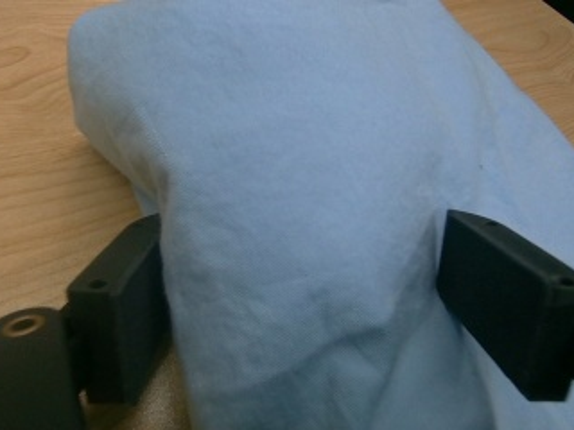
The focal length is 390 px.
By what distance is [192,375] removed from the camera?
68mm

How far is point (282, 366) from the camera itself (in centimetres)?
6.6

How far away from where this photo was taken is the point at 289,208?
7.4cm

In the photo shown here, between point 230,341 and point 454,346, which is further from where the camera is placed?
point 454,346

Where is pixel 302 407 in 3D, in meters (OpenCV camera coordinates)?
(0.003, 0.034, 0.068)

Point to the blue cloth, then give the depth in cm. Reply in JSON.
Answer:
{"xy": [311, 180], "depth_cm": 7.8}

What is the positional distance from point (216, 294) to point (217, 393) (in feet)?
0.054

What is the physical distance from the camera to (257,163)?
0.246 ft

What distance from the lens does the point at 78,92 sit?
0.268 feet

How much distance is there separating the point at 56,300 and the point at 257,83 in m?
0.069

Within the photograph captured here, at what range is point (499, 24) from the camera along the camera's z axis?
0.947 feet

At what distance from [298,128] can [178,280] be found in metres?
0.039

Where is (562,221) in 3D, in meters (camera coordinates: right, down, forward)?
(0.115, 0.003, 0.166)

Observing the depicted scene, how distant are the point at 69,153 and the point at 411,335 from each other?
107 millimetres

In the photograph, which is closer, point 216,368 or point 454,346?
point 216,368

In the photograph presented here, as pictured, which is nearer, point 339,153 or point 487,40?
point 339,153

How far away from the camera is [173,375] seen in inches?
3.28

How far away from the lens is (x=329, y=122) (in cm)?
8.4
